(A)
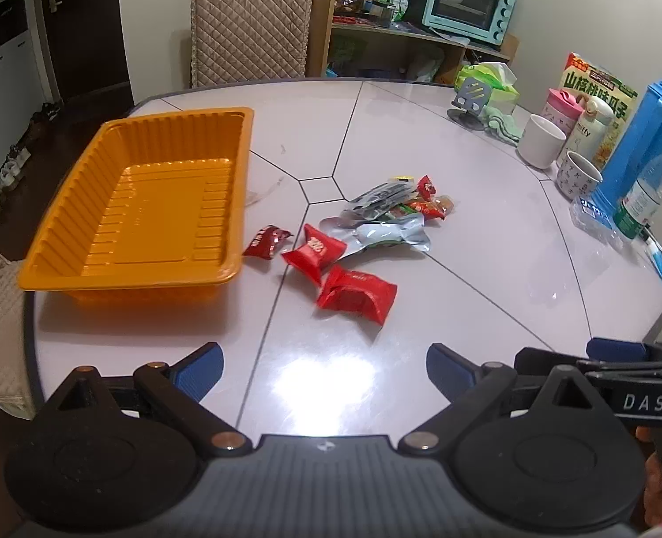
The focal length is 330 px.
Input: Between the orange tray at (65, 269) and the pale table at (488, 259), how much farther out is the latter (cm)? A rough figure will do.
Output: The pale table at (488, 259) sits 12 centimetres further back.
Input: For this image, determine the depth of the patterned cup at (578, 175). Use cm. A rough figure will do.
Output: Roughly 44 centimetres from the viewpoint.
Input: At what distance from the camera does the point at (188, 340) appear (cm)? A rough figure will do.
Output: Around 26 centimetres.
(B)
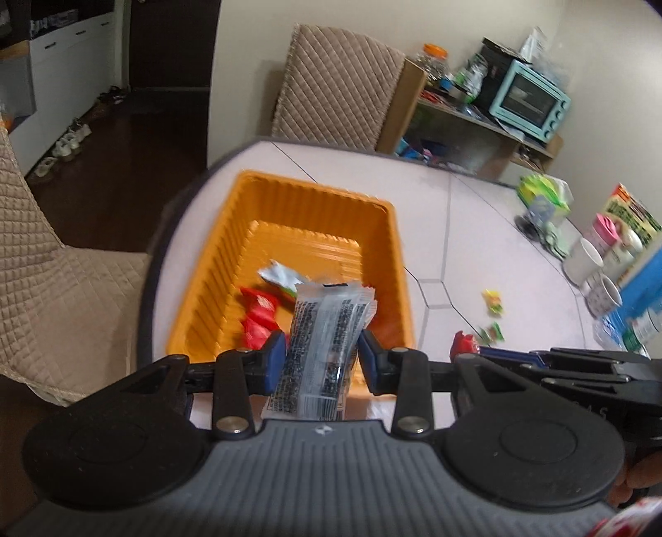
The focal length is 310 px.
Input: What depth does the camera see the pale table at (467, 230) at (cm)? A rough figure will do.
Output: The pale table at (467, 230) sits about 55 centimetres away.
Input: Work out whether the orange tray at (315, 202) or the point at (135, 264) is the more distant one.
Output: It's the point at (135, 264).
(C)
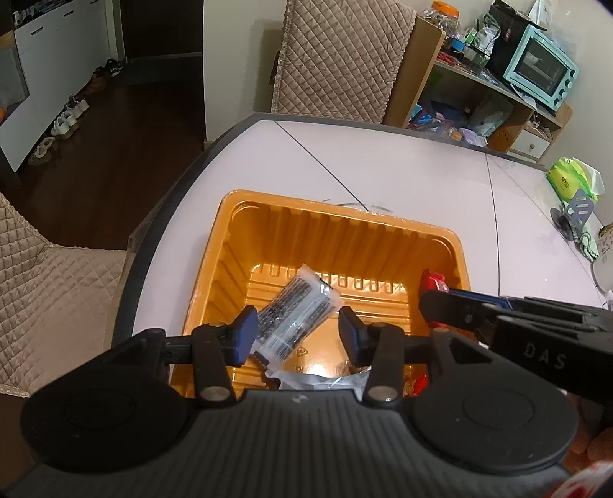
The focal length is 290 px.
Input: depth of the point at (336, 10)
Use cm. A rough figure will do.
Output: The depth is 68 centimetres.
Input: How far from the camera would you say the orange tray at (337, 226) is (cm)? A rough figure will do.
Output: The camera is 23 centimetres from the orange tray at (337, 226).
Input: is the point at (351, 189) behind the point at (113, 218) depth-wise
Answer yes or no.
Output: No
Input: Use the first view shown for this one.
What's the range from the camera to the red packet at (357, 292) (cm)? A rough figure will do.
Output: 28 centimetres or so.
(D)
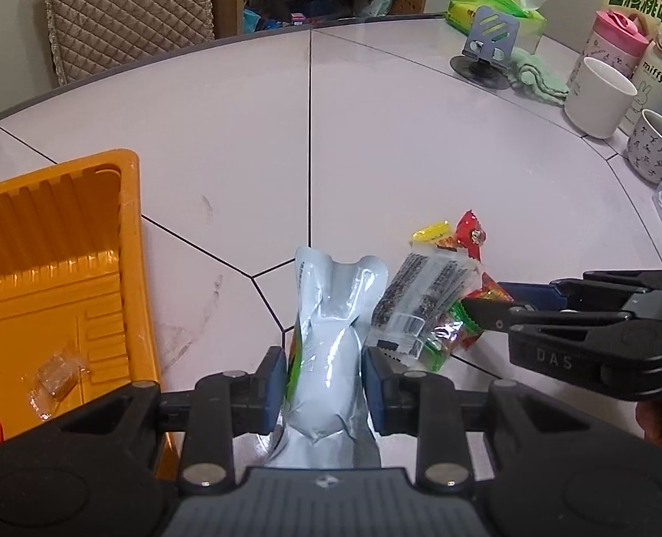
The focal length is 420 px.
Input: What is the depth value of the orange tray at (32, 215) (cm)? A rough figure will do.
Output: Roughly 22 centimetres from the viewpoint.
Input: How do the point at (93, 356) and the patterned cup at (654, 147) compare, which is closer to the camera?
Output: The point at (93, 356) sits closer.
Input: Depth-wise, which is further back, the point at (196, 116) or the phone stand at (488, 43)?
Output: The phone stand at (488, 43) is more distant.
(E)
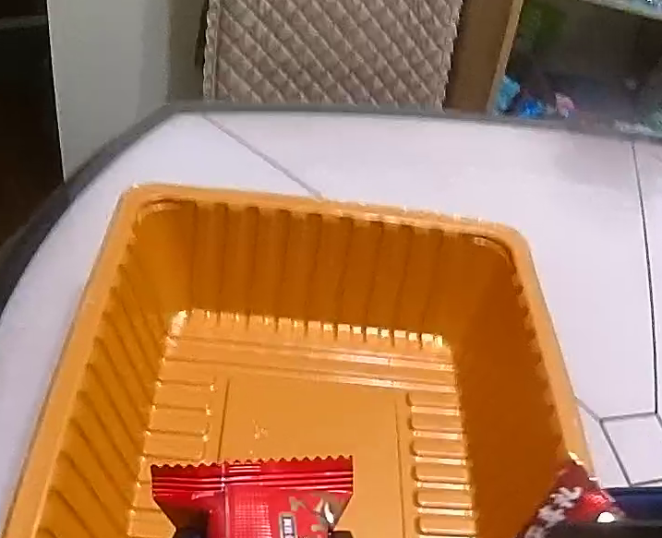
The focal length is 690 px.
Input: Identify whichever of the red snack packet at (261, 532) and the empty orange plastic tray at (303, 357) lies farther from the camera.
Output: The empty orange plastic tray is more distant.
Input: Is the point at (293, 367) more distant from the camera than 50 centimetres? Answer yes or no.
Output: No
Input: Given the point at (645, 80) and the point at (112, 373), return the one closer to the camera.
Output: Going with the point at (112, 373).
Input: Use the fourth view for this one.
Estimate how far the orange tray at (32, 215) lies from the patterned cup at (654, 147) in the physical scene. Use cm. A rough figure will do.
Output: It's about 62 centimetres.
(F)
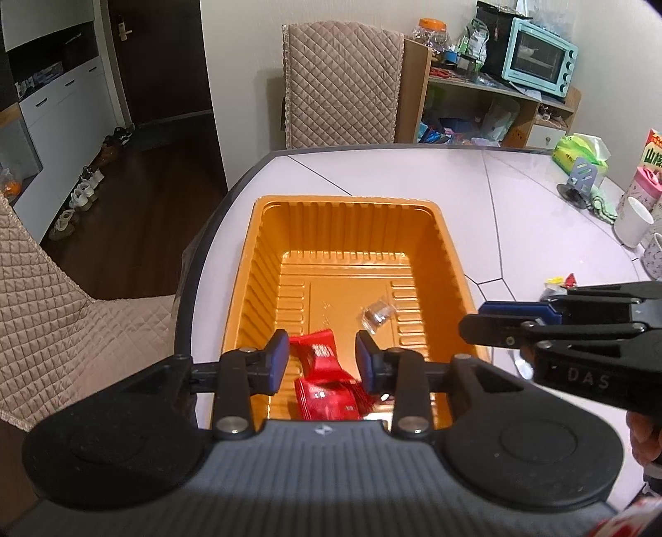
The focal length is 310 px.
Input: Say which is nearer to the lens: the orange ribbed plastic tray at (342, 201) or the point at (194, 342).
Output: The point at (194, 342) is in front.
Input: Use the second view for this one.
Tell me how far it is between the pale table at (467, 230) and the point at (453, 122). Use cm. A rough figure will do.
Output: Around 117 centimetres, point to point.
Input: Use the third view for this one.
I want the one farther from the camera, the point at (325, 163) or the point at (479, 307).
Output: It's the point at (325, 163).
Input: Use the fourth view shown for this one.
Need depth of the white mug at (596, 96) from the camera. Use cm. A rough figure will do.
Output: Maybe 40 centimetres.
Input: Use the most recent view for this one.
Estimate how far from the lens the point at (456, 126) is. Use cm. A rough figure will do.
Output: The camera is 121 centimetres from the point at (456, 126).
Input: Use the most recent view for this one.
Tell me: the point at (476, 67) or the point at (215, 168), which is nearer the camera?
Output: The point at (476, 67) is the nearer one.
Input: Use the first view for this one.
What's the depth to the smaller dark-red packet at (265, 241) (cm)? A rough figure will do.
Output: About 32 centimetres from the camera.
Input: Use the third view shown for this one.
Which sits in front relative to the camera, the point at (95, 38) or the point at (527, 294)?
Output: It looks like the point at (527, 294) is nearer.
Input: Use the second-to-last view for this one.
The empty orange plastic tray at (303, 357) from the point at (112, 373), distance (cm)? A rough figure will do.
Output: I get 11 centimetres.
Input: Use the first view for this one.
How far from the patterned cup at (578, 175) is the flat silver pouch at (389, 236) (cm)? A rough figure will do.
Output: approx 42 centimetres
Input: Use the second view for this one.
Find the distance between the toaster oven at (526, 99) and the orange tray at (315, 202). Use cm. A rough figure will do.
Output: It's about 133 centimetres.
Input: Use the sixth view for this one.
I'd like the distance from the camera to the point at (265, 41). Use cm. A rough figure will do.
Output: 99 centimetres.
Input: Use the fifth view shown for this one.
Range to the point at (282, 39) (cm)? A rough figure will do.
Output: Around 112 centimetres.
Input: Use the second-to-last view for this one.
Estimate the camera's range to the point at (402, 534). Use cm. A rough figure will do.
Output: Roughly 29 centimetres.
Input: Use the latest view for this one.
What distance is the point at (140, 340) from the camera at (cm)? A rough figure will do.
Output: Looks like 63 centimetres.
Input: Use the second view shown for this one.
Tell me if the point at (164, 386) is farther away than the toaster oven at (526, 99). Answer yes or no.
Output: No
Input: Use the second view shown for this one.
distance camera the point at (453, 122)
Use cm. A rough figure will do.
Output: It's about 141 centimetres away.
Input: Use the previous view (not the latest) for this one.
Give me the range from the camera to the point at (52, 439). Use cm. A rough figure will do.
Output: About 23 centimetres.
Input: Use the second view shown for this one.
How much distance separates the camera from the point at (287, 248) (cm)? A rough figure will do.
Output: The depth is 41 centimetres.
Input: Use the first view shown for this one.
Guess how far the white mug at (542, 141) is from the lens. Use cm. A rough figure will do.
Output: That's 49 centimetres.
